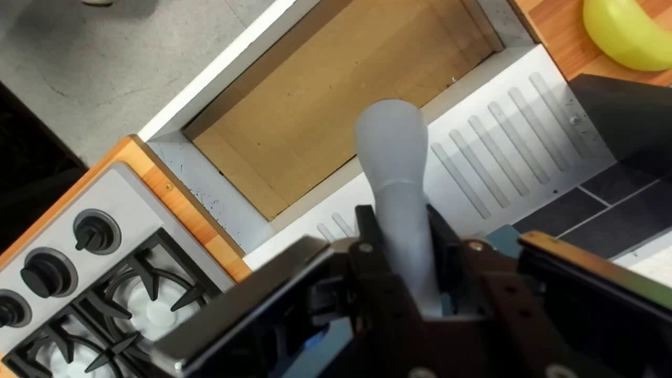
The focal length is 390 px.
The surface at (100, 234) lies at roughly 35.8 cm from the camera.
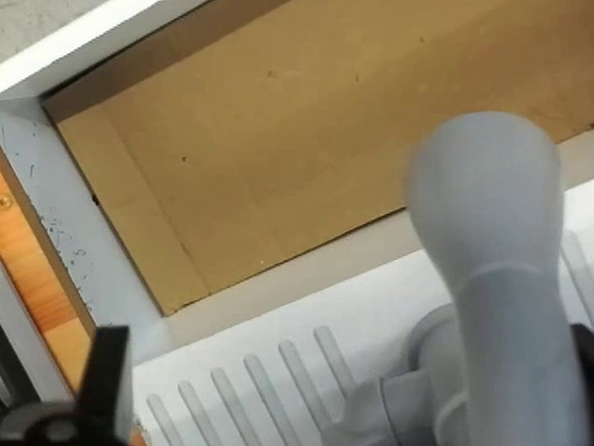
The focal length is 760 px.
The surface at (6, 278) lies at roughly 35.0 cm from the camera.
